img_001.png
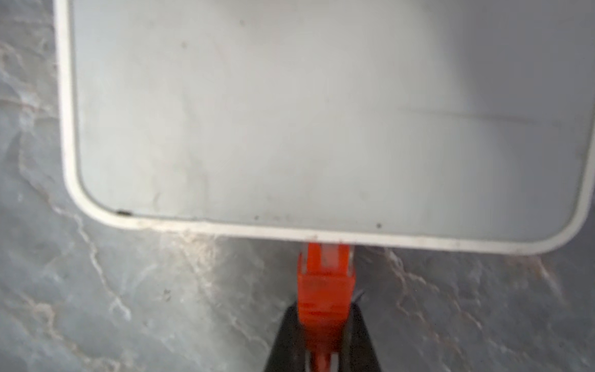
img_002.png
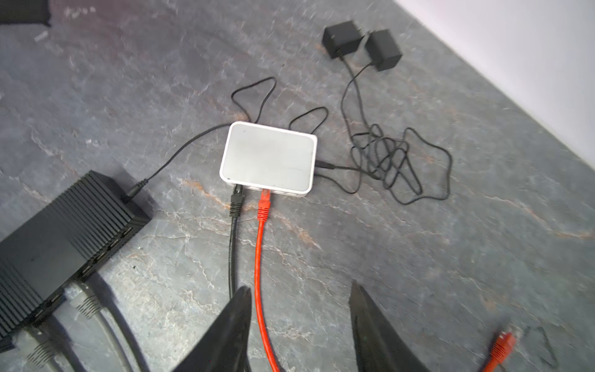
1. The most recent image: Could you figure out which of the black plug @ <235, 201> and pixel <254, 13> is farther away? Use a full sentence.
Ranking the black plug @ <235, 201> and pixel <254, 13> by depth, the farther comes out as pixel <254, 13>.
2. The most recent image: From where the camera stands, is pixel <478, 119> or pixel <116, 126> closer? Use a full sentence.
From the camera's viewpoint, the closer of pixel <478, 119> and pixel <116, 126> is pixel <116, 126>.
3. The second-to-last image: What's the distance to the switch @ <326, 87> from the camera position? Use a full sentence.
Seen from the camera, the switch @ <326, 87> lies at a depth of 63 mm.
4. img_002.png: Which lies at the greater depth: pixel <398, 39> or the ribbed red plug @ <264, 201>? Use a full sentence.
Of the two, pixel <398, 39> and the ribbed red plug @ <264, 201>, the farther is pixel <398, 39>.
